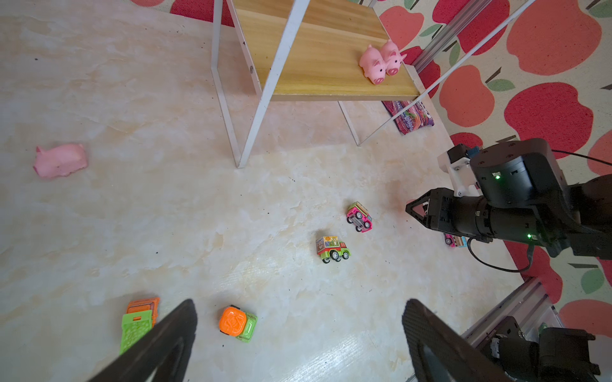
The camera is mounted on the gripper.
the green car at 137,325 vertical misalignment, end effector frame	5 inches down
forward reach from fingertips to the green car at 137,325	3 inches
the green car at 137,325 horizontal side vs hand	left
